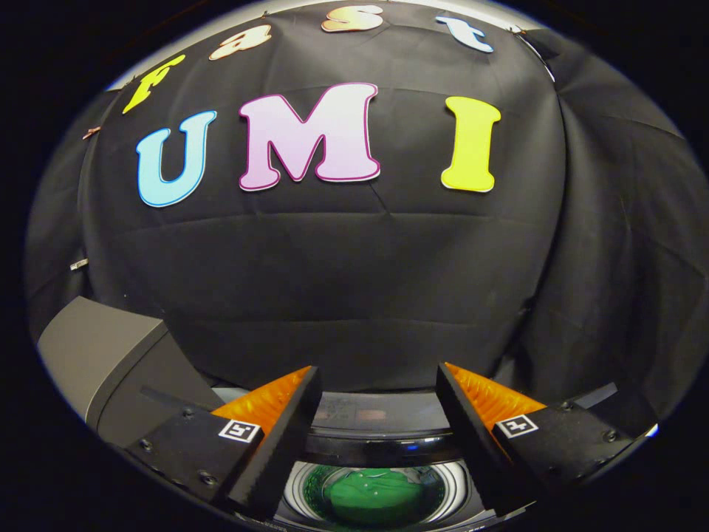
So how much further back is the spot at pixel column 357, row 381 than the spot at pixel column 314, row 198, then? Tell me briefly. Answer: Around 13.1 cm, I think.
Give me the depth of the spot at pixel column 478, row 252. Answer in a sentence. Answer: It's 51.1 cm away.
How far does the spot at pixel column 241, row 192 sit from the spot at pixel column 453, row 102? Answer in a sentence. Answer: The distance is about 51.7 cm.
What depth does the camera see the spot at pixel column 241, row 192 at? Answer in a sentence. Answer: Its depth is about 48.4 cm.
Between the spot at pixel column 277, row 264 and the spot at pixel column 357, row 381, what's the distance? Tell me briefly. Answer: 42.9 cm
